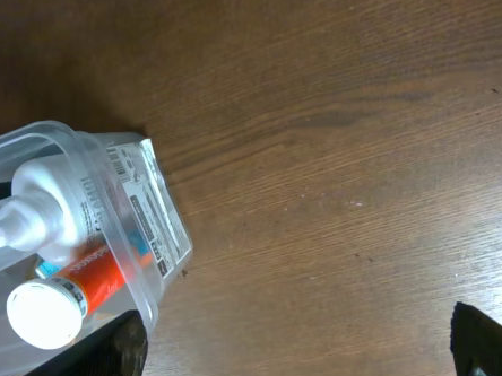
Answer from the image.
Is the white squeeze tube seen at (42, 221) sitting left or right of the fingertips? left
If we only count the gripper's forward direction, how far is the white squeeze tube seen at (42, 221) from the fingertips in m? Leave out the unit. 0.090
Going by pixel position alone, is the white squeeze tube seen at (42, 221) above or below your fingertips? above
